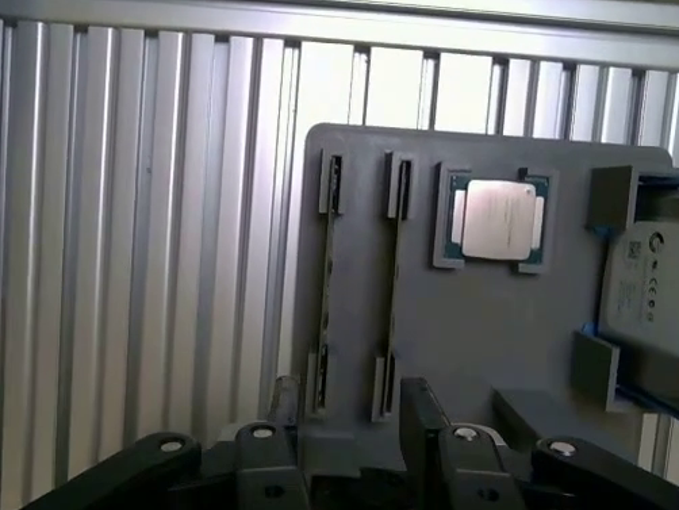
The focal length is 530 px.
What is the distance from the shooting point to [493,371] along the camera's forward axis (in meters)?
0.313

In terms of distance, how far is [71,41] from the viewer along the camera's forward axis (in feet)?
0.944

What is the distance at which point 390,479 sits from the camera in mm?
277

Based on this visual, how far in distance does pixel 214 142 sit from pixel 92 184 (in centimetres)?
7.4

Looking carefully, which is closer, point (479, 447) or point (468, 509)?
point (468, 509)

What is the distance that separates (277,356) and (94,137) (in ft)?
0.541

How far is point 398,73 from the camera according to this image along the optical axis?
0.302 metres

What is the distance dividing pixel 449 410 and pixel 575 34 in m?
0.230

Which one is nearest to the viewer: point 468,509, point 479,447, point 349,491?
point 468,509

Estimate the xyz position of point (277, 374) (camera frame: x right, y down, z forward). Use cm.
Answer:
(-3.6, 6.9, 31.2)

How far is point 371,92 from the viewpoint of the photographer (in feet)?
0.990

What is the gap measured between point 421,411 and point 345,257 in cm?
18.0

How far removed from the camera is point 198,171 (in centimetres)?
30.0

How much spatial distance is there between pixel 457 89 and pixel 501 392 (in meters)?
0.174

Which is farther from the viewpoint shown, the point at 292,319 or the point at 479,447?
the point at 292,319

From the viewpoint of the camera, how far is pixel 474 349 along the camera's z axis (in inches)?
12.22

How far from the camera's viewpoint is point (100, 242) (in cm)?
30.0

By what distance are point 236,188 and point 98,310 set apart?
10.7cm

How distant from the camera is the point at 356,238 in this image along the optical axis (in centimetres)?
30.1

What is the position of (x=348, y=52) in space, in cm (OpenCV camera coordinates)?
(0.5, -11.5, 29.9)

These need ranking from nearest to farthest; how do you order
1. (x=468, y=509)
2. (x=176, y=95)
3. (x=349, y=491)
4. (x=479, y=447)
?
1. (x=468, y=509)
2. (x=479, y=447)
3. (x=349, y=491)
4. (x=176, y=95)

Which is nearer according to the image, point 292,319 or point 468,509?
point 468,509

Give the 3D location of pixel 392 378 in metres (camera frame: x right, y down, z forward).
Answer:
(0.029, 0.066, 0.292)
